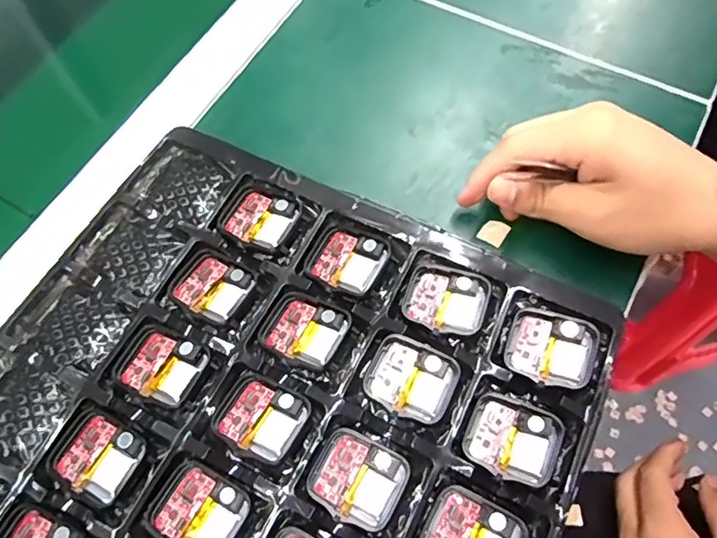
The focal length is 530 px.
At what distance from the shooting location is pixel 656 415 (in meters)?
0.957

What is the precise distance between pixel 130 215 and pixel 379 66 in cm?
20.1

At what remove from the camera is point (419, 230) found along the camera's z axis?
29.1cm

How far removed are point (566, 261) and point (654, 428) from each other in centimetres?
81.0

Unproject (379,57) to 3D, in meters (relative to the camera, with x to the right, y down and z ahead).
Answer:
(0.015, -0.151, 0.389)

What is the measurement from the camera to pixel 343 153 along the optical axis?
0.348 meters

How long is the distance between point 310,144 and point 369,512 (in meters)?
0.228

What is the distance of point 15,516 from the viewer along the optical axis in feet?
0.778

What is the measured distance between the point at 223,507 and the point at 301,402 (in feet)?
0.194

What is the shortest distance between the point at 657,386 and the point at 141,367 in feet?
3.254

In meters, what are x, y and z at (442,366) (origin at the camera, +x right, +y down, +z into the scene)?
(0.042, 0.049, 0.259)

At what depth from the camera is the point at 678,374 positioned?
976 millimetres

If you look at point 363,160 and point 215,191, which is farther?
point 363,160

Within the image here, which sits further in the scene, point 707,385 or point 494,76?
point 707,385

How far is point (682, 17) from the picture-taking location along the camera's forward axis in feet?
1.324

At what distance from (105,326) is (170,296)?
3.8 cm

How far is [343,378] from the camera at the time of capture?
10.39 inches

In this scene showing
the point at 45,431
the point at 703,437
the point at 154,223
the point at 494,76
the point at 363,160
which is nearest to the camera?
the point at 45,431

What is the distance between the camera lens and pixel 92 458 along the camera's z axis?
0.812ft

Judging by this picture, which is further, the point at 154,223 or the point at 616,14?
the point at 616,14

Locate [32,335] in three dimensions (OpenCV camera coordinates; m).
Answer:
(-0.173, 0.036, 0.278)

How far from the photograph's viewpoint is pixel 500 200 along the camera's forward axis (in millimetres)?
303

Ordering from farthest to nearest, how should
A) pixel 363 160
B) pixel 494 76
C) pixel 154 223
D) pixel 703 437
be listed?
pixel 703 437 → pixel 494 76 → pixel 363 160 → pixel 154 223
